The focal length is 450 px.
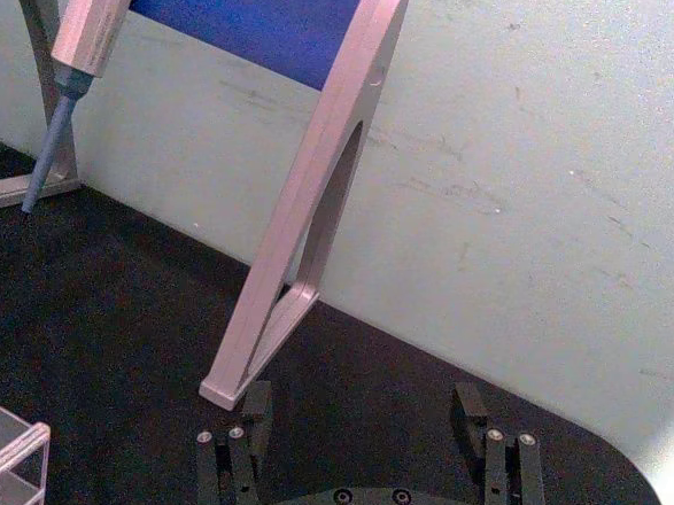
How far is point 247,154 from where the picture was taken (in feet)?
1.412

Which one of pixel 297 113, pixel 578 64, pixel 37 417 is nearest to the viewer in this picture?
pixel 37 417

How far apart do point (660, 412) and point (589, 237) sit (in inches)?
7.04

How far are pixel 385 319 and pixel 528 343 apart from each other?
0.134 m

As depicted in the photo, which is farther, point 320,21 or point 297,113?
point 297,113

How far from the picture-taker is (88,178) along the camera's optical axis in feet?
1.603

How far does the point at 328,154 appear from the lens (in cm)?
26.0

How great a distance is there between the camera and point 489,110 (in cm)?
35.7

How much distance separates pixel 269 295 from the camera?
280mm

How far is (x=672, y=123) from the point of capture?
0.326 metres

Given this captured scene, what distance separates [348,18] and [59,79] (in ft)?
0.576

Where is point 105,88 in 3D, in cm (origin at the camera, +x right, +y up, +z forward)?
(-23.1, 16.3, 44.9)

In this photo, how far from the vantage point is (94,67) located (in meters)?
0.273

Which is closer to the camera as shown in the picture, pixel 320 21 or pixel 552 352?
pixel 320 21

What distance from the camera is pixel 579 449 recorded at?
386mm

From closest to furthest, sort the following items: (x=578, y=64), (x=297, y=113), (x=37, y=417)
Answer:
1. (x=37, y=417)
2. (x=578, y=64)
3. (x=297, y=113)

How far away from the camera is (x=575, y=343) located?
39.8cm

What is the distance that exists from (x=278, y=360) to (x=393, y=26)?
0.248 metres

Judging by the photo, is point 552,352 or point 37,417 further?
point 552,352

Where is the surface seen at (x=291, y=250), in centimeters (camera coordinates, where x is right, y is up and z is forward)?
(-2.8, 0.1, 27.3)

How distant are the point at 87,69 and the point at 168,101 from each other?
16.9 centimetres

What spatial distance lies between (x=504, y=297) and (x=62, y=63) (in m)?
0.373

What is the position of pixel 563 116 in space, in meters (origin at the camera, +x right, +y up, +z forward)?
(0.174, 0.105, 0.344)
